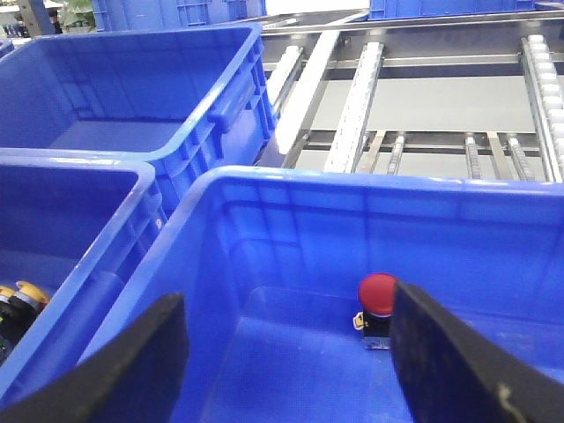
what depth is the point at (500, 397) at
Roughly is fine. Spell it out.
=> three inches
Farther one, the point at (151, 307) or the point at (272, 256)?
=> the point at (272, 256)
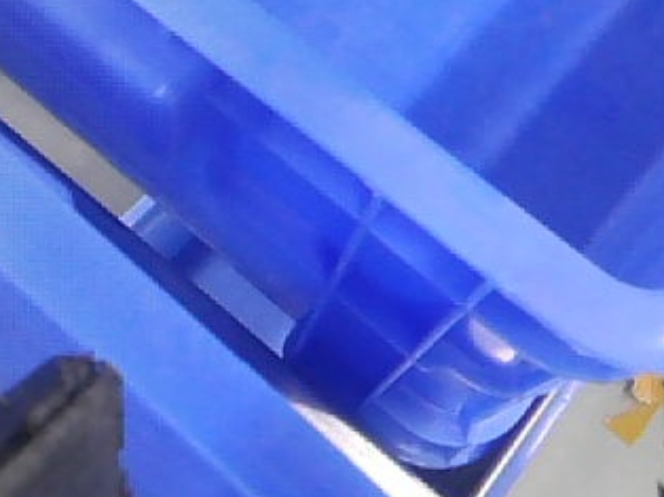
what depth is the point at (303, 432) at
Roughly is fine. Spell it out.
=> seven inches
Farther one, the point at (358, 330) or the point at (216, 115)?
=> the point at (358, 330)
